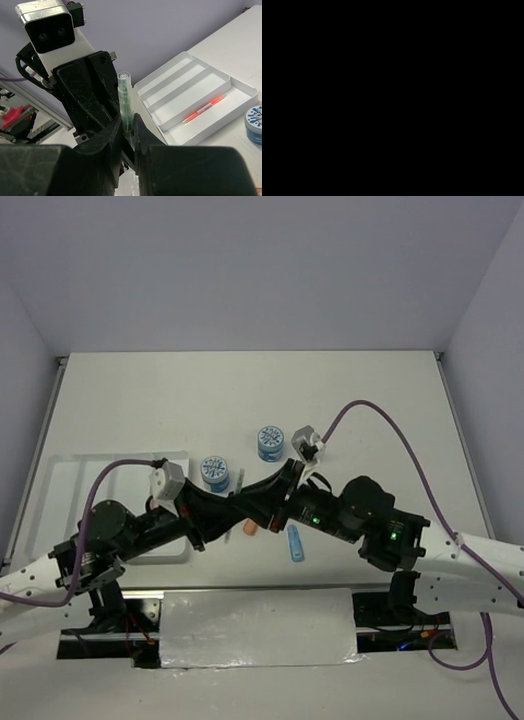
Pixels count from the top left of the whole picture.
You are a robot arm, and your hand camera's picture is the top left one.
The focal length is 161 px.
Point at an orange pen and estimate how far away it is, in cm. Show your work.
Position in the image: (204, 109)
Endpoints: (183, 123), (224, 95)
Apparent span = sqrt((224 - 183)^2 + (123 - 95)^2) = 50 px
Actual span ≈ 14.9 cm
Depth = focal length * actual span / apparent span = 161 * 14.9 / 50 = 48.0 cm
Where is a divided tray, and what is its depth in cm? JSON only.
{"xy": [180, 87], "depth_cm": 56.6}
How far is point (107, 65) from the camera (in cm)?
17.1
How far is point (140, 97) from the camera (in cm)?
64.3
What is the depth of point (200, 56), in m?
0.65
